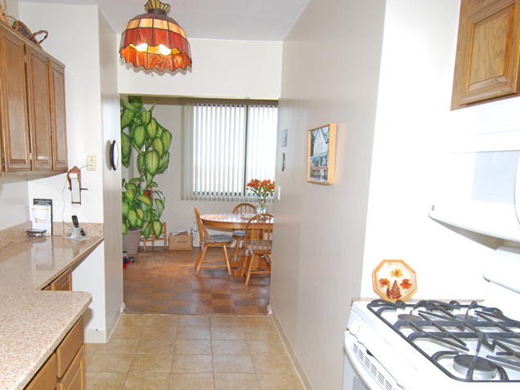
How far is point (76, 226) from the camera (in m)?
3.329
